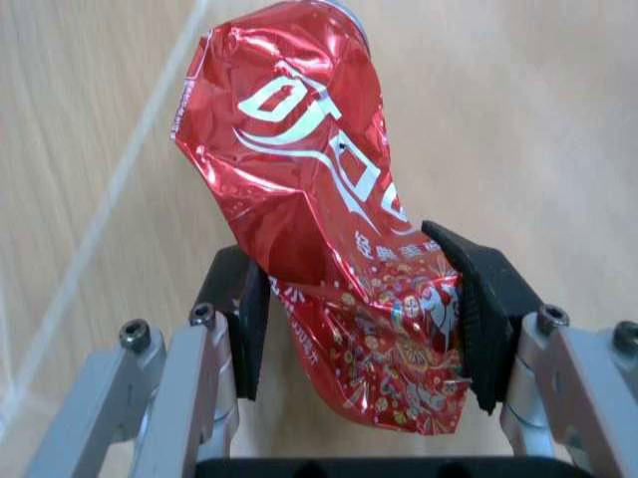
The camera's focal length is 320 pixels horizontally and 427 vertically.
(1) What's the depth of the surface at x=308, y=168 in this frame (centimeters)? Reply in plain English.
Solution: Close to 9.5cm.
(2) How far does the surface at x=546, y=239 sit from the surface at x=340, y=428 (centimeters)? Reply in plain English.
Solution: roughly 12.4cm
(3) Identify the one closer to the camera: the surface at x=273, y=166 or the surface at x=340, y=428. Reply in plain English.
Solution: The surface at x=273, y=166 sits closer.
(4) Measure the surface at x=209, y=313 to the surface at x=160, y=37, straight line. Use centimeters. Reply in plain English.
Solution: They're about 17.9cm apart.
(5) does the surface at x=398, y=49 exceed 10cm in distance from the camera
Solution: yep
(6) Camera-to-surface at x=209, y=313 range (centimeters)? Reply in plain English.
Solution: It's about 8.8cm away.
(7) Estimate the distance from the camera to the surface at x=160, y=37. Use centimeters. Reply in plain English.
Solution: The surface at x=160, y=37 sits about 20.7cm away.
